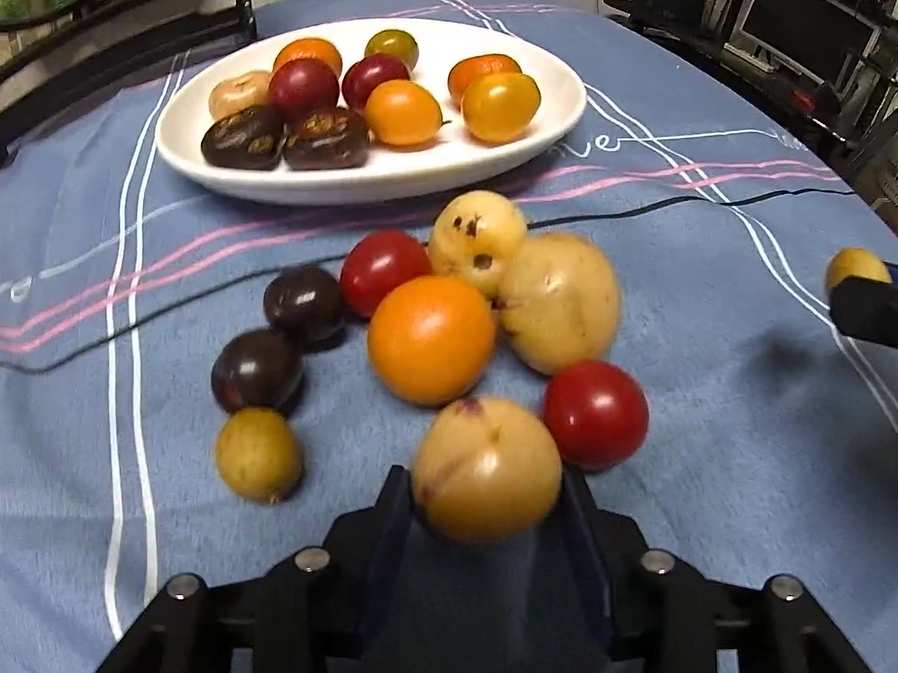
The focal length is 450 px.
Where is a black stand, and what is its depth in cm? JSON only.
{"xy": [231, 26], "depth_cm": 28.4}
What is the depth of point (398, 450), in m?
0.131
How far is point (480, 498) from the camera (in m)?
0.101
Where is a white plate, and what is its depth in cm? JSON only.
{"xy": [456, 160], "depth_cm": 15.6}
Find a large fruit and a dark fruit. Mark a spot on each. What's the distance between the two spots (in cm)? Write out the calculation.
Large fruit: at (484, 470), depth ~ 10.2 cm
Dark fruit: at (259, 365), depth ~ 11.7 cm
Offset across the image ~ 6.9 cm
Depth offset = 11.7 - 10.2 = 1.5 cm
Distance = sqrt(offset across the image**2 + depth offset**2) = sqrt(6.9**2 + 1.5**2) = 7.1 cm
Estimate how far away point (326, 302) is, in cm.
13.5
